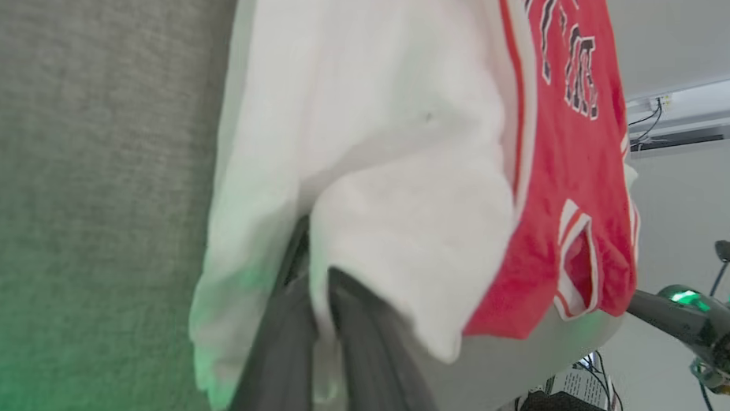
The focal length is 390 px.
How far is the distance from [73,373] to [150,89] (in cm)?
6.0

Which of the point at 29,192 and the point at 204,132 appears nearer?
the point at 29,192

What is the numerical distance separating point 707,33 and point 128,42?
1.337m

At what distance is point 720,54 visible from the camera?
1074mm

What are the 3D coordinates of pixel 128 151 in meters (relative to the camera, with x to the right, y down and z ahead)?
(-0.048, -0.011, 0.075)

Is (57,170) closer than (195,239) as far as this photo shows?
Yes

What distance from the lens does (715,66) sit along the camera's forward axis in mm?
1141

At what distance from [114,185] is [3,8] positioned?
0.118 ft

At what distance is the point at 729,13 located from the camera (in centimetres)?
89.4

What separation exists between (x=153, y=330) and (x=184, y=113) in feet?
0.162

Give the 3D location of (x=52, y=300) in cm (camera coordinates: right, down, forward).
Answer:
(-5.9, 1.9, 6.9)

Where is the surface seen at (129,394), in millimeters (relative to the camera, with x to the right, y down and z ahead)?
(-52, 42, 85)

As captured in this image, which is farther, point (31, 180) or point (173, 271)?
point (173, 271)

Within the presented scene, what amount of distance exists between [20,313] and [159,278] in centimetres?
2.6

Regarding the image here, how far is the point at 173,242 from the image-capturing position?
8.6cm

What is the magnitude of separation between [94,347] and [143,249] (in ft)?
0.071

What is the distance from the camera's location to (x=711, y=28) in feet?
3.129

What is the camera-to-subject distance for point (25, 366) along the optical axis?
6.9 cm

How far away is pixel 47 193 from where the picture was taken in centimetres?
6.5

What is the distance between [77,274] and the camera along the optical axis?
7.2cm

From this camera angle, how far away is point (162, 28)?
0.247ft
